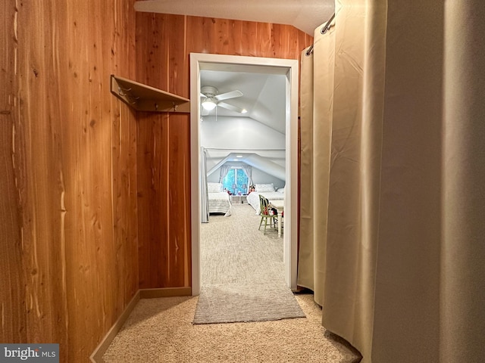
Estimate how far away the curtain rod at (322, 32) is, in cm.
131.2
